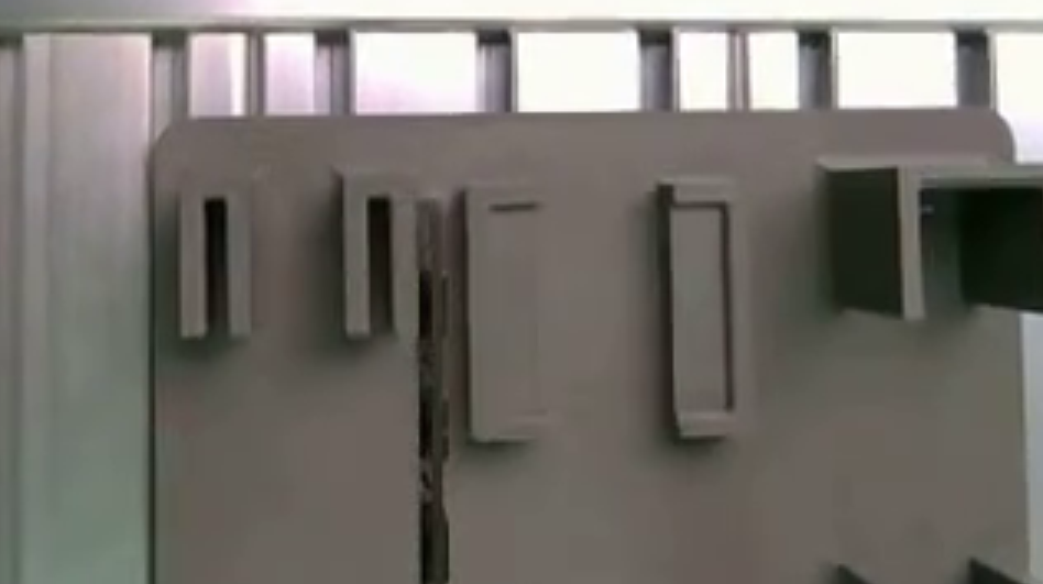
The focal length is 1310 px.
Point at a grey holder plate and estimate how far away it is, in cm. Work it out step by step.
Location: (740, 361)
Edge pixels: (155, 486), (1020, 481)
Size in the image = sqrt((1020 - 155)**2 + (486 - 481)**2) = 865 px
Actual size ~ 20.6 cm
Distance = focal length * actual size / size in the image = 1310 * 20.6 / 865 = 31.2 cm
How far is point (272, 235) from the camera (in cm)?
30.9
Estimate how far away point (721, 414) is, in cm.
29.8
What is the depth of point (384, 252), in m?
0.295
